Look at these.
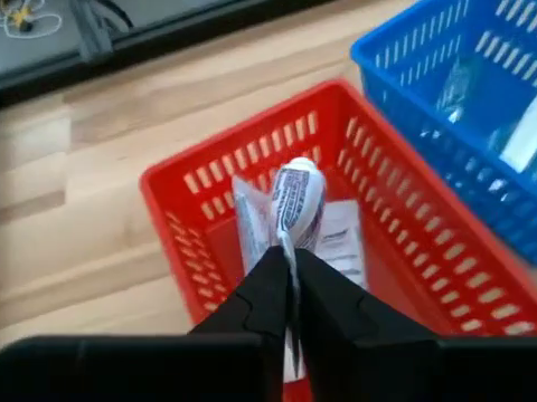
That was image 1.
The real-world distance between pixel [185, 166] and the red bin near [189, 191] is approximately 1.5 centimetres.
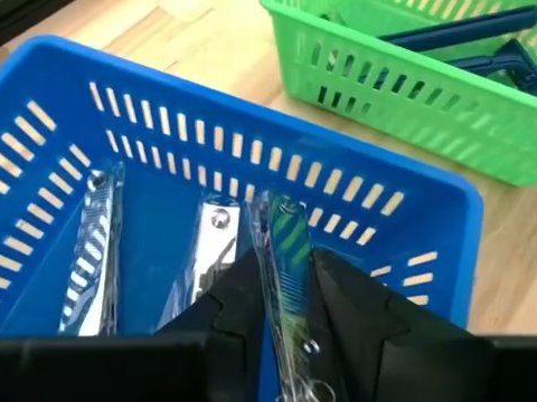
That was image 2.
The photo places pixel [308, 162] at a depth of 11.6 centimetres.
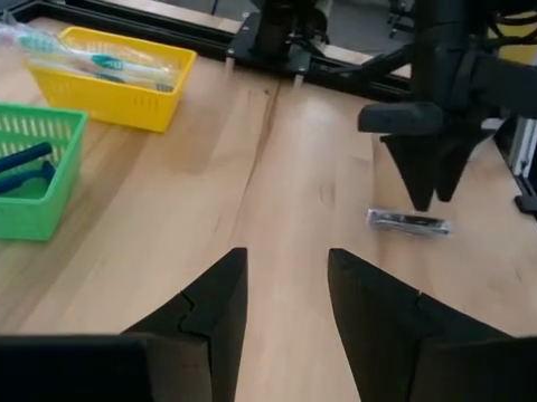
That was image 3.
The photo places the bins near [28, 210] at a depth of 23.7 centimetres.
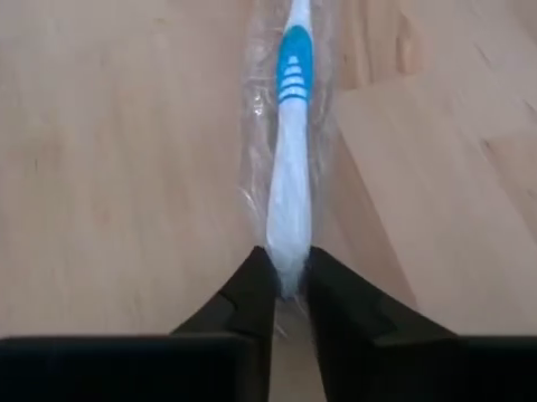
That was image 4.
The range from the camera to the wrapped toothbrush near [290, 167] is 10.5 centimetres.
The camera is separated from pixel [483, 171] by 11.7 centimetres.
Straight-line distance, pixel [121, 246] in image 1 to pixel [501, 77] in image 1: 26.2 centimetres.
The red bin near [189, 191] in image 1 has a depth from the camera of 18.6 centimetres.
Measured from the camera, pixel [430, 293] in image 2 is 10.4 centimetres away.
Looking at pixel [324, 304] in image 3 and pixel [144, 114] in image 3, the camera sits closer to pixel [324, 304] in image 3.
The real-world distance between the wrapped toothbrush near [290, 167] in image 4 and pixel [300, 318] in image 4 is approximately 4.2 centimetres.
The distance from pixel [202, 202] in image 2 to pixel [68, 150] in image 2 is 5.6 centimetres.
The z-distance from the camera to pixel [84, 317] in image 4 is 9.5 centimetres.
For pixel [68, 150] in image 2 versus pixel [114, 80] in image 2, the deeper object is pixel [68, 150] in image 2.
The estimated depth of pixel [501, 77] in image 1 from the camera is 23.6 centimetres.
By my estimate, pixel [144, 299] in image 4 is 9.8 centimetres from the camera.
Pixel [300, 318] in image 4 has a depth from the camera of 9.9 centimetres.
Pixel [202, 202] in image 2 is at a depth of 14.5 centimetres.
